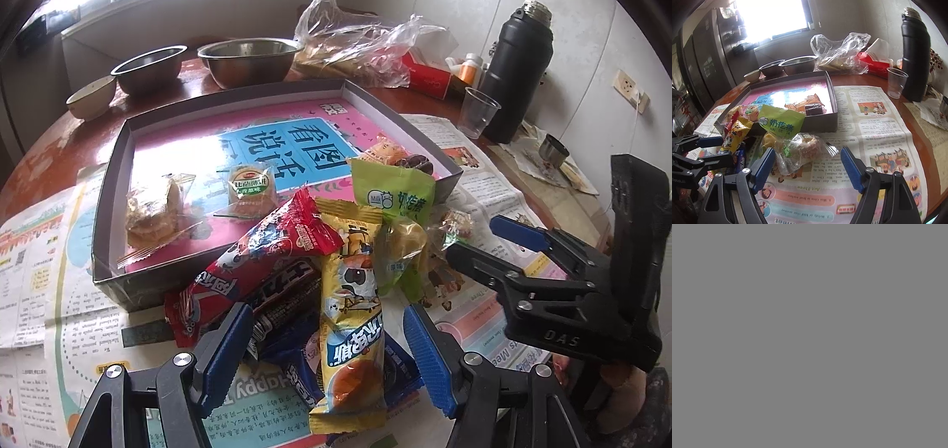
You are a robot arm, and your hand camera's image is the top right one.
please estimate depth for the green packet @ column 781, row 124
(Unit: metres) 0.152 m.
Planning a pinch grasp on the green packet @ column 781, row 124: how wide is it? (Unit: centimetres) 4.3 cm.
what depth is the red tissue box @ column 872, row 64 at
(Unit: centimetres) 32.5 cm.
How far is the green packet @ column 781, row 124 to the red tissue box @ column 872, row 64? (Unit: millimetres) 413 mm.
